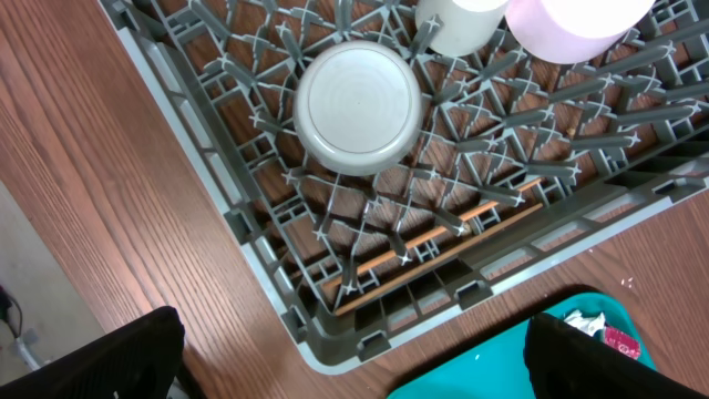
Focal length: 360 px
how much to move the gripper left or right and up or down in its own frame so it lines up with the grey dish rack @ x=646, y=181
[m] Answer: Right 0.266 m, down 0.056 m.
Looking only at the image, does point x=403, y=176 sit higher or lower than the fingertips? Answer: Higher.
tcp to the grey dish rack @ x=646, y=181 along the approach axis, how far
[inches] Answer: Around 9.1 in.
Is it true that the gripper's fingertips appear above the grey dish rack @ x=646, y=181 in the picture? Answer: No.
